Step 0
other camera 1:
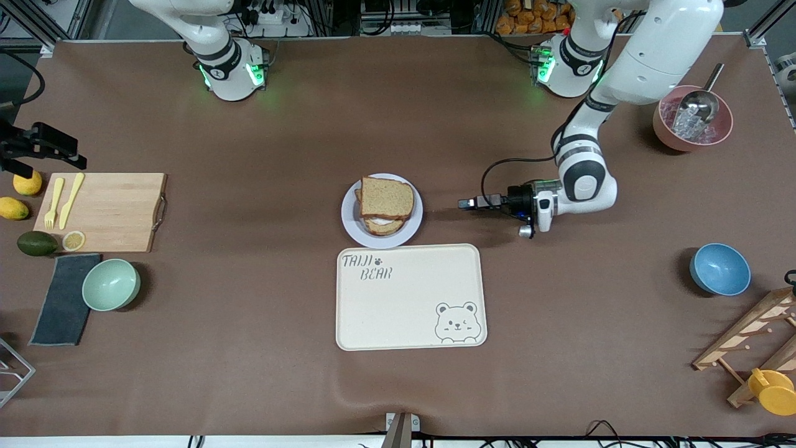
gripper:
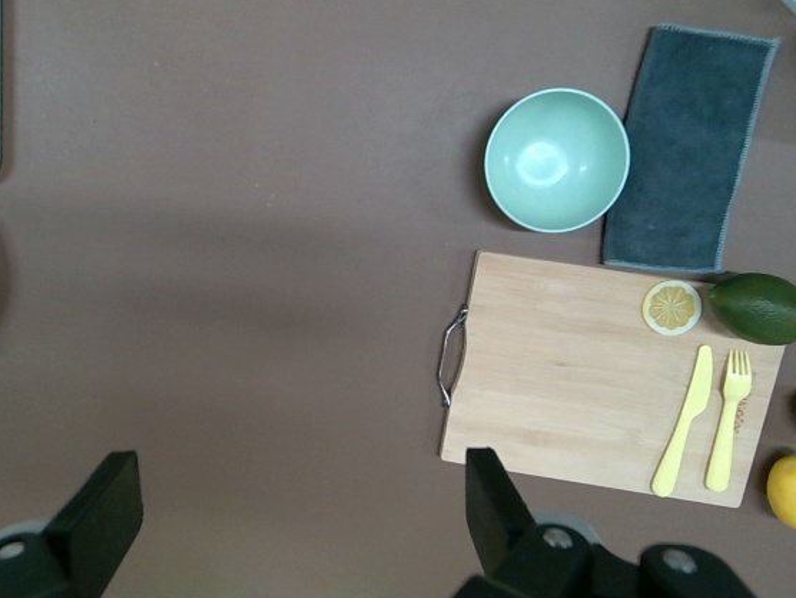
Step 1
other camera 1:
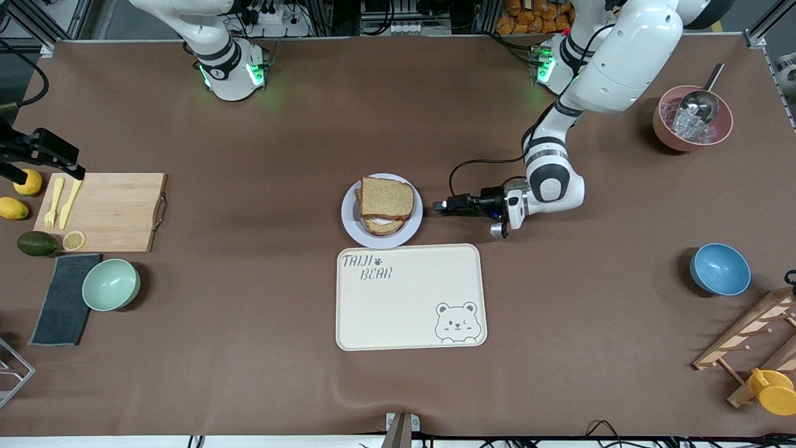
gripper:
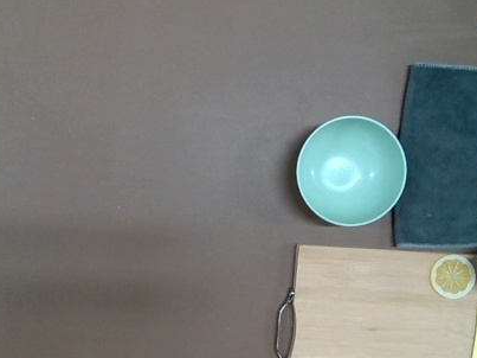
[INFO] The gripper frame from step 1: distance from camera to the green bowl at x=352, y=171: 59.3 cm.
